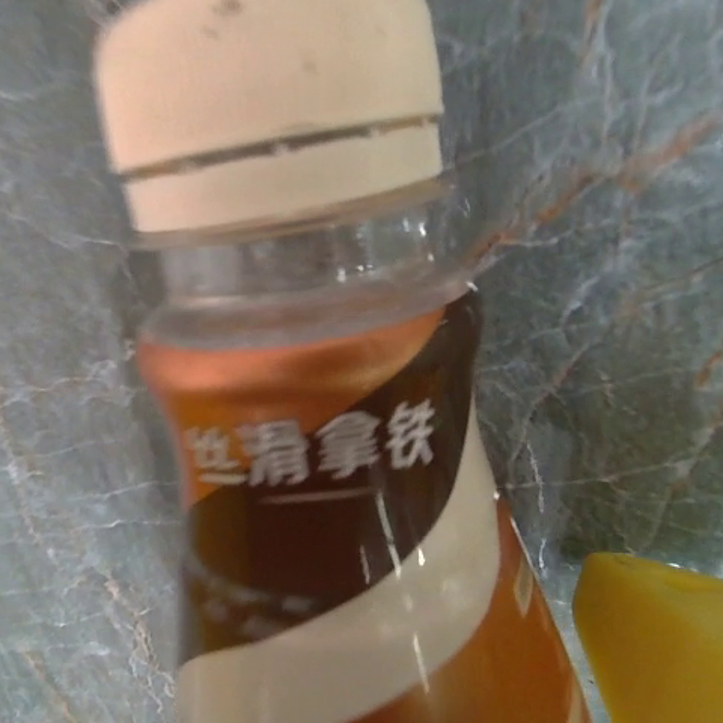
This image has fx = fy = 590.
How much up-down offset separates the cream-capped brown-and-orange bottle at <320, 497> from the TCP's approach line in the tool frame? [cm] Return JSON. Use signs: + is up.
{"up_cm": 3.2}
